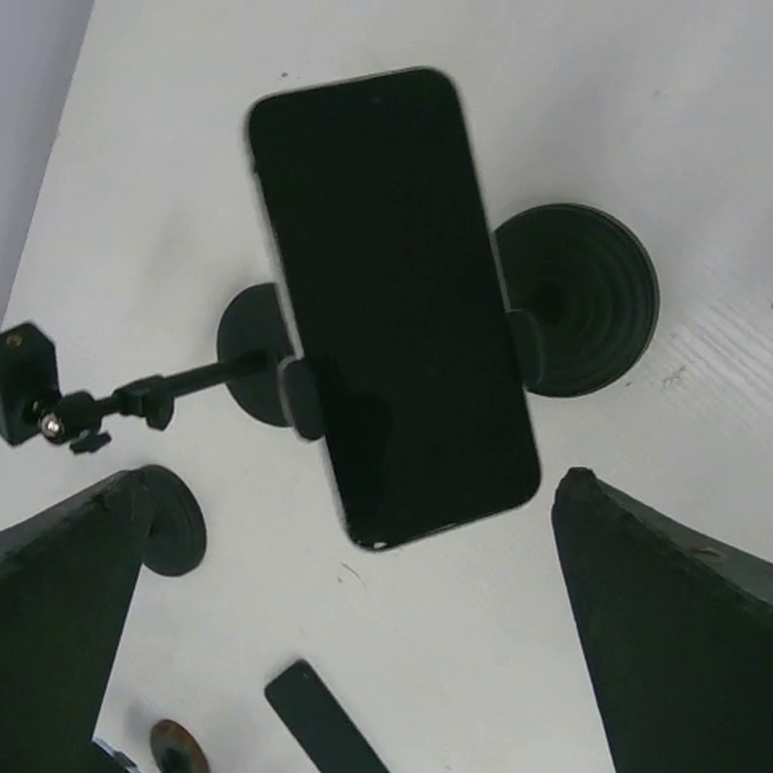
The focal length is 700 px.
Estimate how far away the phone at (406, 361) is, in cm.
21.7
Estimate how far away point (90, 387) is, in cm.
70.4
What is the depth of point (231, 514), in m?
0.623
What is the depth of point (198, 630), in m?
0.698
